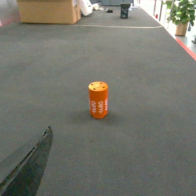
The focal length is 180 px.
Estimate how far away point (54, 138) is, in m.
0.390
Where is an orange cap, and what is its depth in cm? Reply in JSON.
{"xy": [99, 99], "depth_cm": 41.5}
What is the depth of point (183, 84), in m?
0.611
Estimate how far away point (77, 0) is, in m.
1.543
